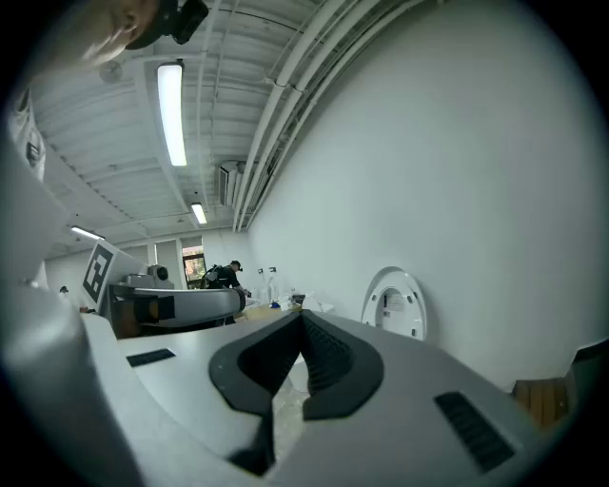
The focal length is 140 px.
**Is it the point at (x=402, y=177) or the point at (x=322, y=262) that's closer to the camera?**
point at (x=402, y=177)

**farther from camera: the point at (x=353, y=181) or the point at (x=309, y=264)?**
point at (x=309, y=264)

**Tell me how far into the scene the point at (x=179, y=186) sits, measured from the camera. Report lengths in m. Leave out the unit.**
1.9

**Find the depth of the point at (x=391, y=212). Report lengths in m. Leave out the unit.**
0.8

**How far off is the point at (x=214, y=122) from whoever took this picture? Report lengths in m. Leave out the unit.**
1.2

